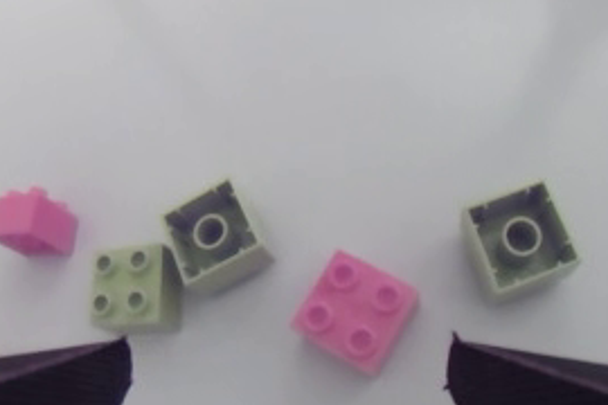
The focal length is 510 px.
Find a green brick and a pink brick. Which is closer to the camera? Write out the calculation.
Green brick: pixel (136, 273), depth ≈ 18.7 cm
Pink brick: pixel (356, 311), depth ≈ 16.2 cm
Compare the depths: 16.2 < 18.7
Closer: pink brick
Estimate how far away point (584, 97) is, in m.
0.186
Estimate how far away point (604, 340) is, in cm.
15.2
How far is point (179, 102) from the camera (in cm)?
24.0
